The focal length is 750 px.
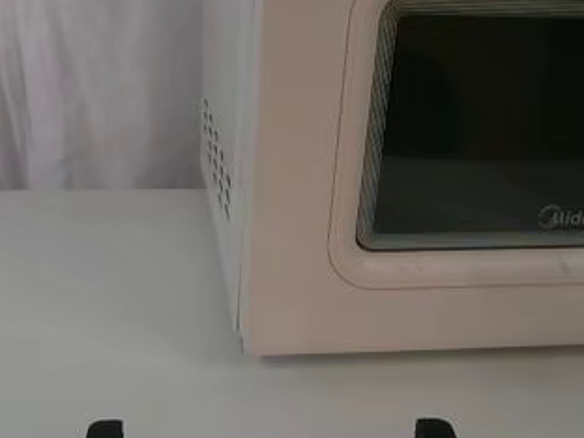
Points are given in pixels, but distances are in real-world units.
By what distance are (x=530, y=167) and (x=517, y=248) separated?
44 millimetres

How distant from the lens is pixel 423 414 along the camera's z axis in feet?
1.22

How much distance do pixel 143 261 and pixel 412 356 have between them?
195 millimetres

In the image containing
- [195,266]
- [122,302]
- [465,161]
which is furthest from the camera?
[195,266]

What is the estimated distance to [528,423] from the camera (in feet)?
1.22

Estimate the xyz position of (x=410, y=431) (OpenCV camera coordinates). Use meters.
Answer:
(0.055, 0.100, 0.359)

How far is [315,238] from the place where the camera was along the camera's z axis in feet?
1.19

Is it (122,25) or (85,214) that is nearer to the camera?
(85,214)

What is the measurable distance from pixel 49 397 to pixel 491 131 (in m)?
0.25

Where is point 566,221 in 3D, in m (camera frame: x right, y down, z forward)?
(0.141, 0.001, 0.396)

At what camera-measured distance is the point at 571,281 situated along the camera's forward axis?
1.323 feet

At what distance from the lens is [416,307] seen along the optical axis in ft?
1.28

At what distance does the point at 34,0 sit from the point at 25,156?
14.1 centimetres

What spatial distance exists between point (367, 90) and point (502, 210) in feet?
0.33

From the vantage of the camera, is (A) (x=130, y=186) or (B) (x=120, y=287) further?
(A) (x=130, y=186)

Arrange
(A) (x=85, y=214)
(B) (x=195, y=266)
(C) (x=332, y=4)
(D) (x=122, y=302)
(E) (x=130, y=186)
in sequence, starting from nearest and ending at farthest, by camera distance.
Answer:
1. (C) (x=332, y=4)
2. (D) (x=122, y=302)
3. (B) (x=195, y=266)
4. (A) (x=85, y=214)
5. (E) (x=130, y=186)

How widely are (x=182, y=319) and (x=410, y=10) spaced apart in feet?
0.73

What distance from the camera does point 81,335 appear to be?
41.7 cm

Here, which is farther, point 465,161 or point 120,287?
point 120,287

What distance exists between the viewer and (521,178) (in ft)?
1.25

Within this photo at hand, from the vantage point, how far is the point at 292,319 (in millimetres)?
380

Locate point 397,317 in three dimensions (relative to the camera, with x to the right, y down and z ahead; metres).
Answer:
(0.054, 0.050, 0.391)

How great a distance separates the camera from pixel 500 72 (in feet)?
1.15
